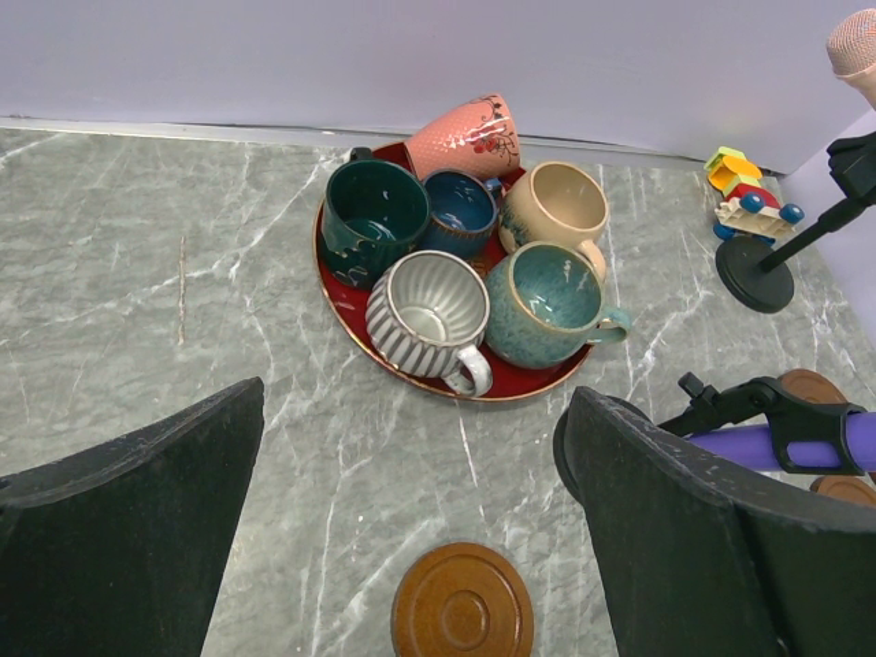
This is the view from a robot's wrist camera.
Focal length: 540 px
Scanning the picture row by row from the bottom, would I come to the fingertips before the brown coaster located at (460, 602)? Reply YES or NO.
NO.
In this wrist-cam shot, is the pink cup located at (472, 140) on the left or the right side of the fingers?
Right for the pink cup located at (472, 140).
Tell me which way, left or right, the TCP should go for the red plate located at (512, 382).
The red plate located at (512, 382)? right.
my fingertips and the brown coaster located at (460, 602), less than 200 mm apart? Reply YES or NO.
NO
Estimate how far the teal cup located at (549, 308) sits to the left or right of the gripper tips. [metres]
0.111 m right.
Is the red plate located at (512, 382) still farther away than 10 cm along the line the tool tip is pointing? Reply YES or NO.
YES
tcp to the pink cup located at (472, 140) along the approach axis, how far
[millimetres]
393 mm or so.
